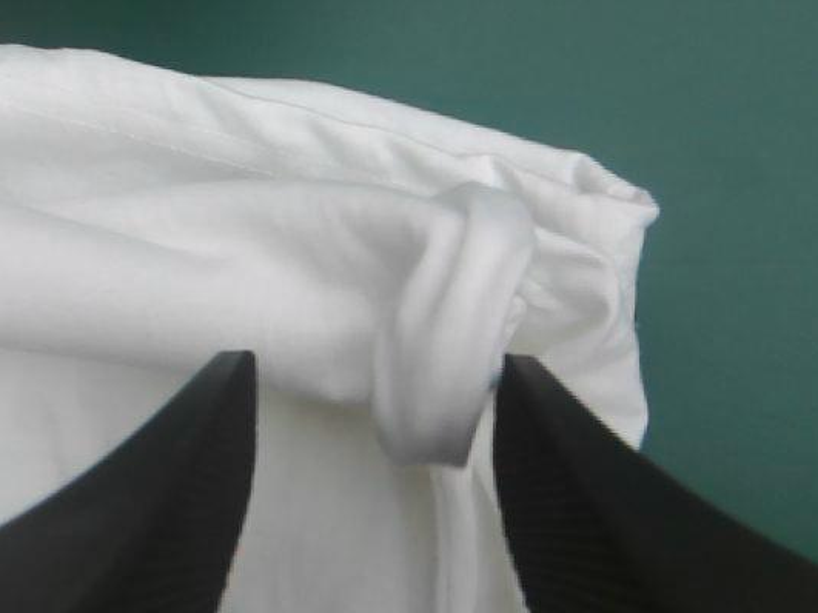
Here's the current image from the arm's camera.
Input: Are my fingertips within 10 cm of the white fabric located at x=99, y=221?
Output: Yes.
